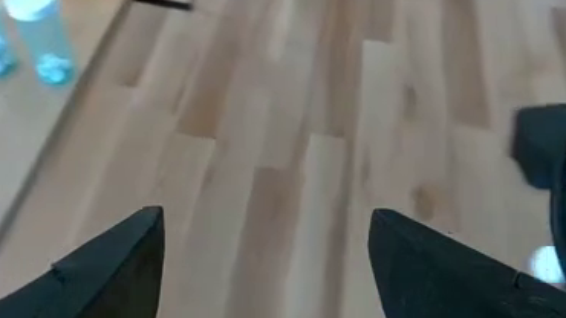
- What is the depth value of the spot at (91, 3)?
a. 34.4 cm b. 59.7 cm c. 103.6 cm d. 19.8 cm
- a.
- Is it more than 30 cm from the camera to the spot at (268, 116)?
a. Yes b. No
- a.
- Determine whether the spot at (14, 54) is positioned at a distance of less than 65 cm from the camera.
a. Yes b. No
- a.
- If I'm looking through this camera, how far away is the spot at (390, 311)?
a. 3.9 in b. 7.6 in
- a.
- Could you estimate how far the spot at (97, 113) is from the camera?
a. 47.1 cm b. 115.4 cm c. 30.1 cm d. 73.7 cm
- a.
